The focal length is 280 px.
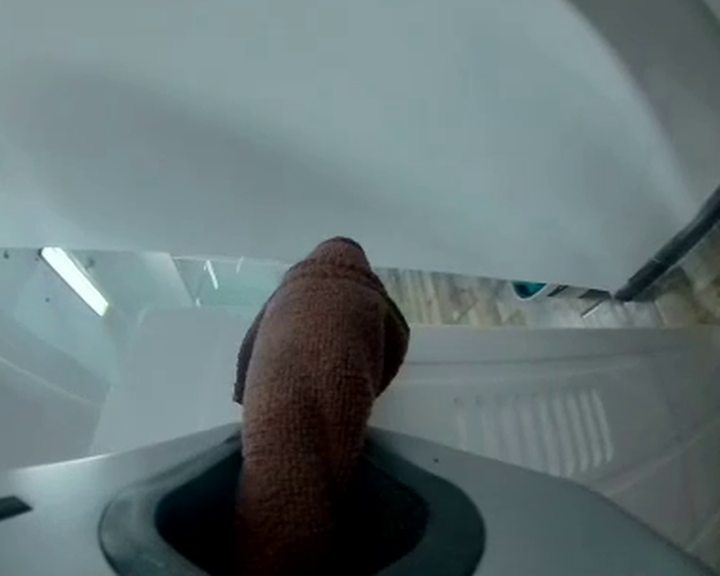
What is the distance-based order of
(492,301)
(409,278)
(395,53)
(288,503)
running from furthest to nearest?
1. (409,278)
2. (492,301)
3. (395,53)
4. (288,503)

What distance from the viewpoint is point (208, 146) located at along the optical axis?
226 millimetres

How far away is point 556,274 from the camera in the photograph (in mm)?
453

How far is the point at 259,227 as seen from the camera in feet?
1.055

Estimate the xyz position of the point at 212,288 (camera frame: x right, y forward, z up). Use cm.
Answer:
(-200.7, 356.9, -0.5)

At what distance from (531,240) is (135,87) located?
48.2 cm

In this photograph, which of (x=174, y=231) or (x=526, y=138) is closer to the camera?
(x=526, y=138)

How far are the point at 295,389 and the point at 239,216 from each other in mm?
281

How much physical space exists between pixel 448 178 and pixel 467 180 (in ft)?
0.071

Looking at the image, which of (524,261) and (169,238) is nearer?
(169,238)

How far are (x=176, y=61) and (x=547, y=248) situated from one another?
0.485 meters

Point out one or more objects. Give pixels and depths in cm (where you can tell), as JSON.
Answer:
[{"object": "white casing", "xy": [590, 399]}, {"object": "cloth", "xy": [318, 365], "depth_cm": 7.9}]

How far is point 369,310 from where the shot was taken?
0.098m

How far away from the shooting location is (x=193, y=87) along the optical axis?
180 mm

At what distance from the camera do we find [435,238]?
0.362m

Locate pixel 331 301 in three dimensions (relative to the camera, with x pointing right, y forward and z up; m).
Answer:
(-0.009, 0.092, -0.004)

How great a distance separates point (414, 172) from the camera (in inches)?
11.03

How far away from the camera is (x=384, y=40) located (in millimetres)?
176
